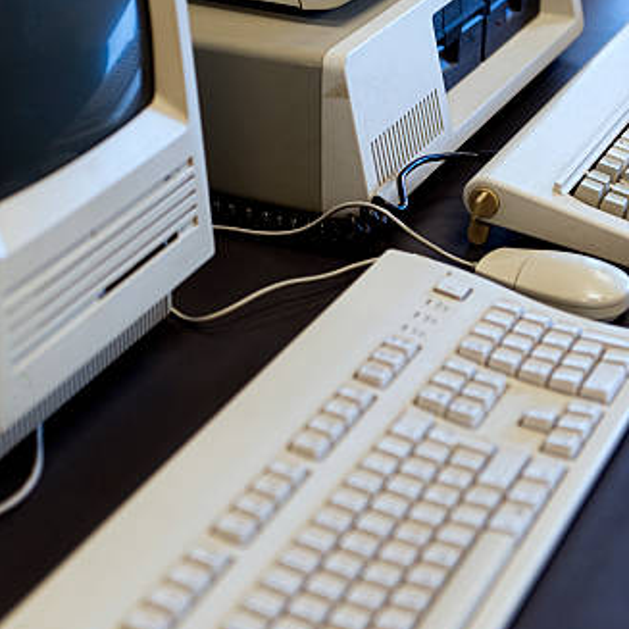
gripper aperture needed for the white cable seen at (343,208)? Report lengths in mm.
4 millimetres
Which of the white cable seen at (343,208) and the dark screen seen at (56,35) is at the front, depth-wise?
the dark screen
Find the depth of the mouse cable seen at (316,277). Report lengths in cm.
135.5 centimetres
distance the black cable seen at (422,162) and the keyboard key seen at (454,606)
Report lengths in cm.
46.0 centimetres
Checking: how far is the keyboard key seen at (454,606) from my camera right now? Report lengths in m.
1.052 metres
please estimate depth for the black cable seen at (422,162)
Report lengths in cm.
144.9 centimetres
